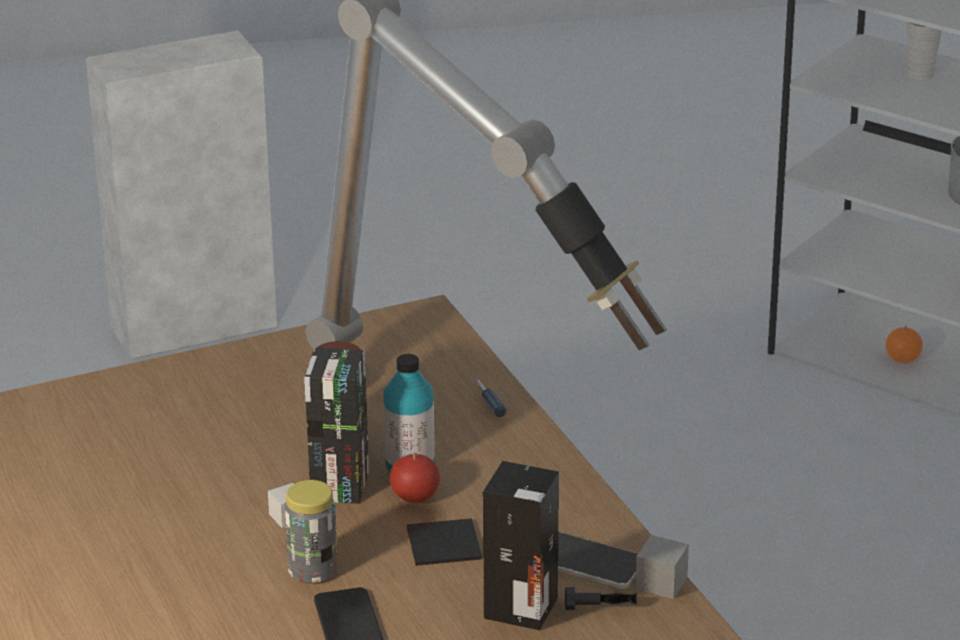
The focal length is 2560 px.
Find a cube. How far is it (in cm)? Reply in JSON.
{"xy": [662, 566], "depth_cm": 319.9}
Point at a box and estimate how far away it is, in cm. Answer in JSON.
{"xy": [337, 421], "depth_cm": 334.2}
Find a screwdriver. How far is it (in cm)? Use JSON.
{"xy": [492, 401], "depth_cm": 359.2}
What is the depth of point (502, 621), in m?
3.17
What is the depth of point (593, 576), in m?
3.25
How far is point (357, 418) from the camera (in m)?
3.35
